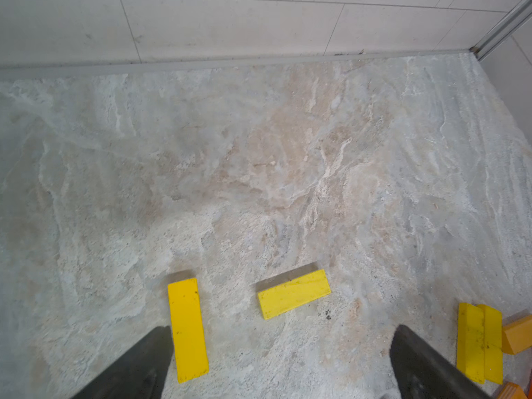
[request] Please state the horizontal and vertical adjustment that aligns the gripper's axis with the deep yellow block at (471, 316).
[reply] Right by 0.272 meters and down by 0.197 meters
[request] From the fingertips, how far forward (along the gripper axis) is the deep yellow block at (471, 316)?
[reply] Approximately 0.162 meters
